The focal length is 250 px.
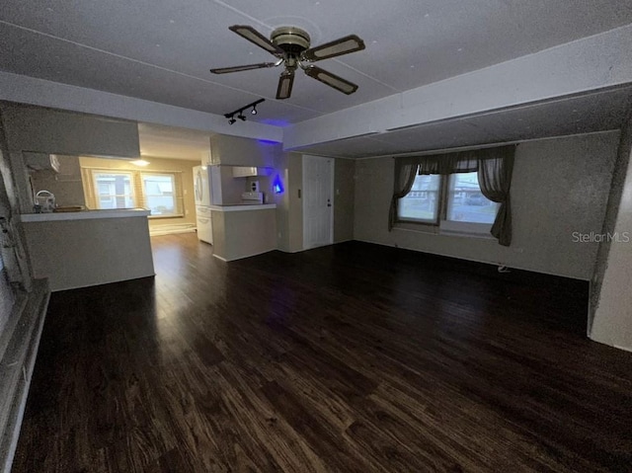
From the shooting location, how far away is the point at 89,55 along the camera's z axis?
234cm

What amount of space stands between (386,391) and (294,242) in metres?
4.00

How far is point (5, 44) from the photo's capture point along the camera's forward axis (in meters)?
2.16

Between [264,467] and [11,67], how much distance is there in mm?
4279

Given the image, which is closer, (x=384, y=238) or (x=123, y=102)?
(x=123, y=102)

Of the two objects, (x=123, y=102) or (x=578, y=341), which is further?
(x=123, y=102)

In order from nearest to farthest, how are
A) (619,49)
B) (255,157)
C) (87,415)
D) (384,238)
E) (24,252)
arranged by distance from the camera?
(87,415) → (619,49) → (24,252) → (255,157) → (384,238)

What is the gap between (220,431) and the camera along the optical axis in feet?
4.82

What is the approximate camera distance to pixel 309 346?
2275mm

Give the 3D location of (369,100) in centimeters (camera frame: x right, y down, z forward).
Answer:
(74, -187, 345)

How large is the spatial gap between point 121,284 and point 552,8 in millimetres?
5393

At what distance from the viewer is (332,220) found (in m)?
6.32

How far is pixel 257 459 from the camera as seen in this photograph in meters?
1.31

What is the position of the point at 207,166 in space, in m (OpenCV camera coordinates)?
(-2.53, -1.64, 5.89)

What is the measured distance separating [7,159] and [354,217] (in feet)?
20.0

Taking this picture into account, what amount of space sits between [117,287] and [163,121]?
2487mm

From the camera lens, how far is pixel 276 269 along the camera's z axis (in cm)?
445

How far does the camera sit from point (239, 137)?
186 inches

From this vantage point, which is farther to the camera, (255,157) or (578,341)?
(255,157)

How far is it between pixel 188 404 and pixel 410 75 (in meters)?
3.54

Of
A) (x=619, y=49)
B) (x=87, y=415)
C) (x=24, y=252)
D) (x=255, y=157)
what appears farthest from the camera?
(x=255, y=157)

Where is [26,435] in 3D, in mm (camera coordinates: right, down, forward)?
(-1630, 1122, 1414)

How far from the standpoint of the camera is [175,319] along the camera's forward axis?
8.96 ft
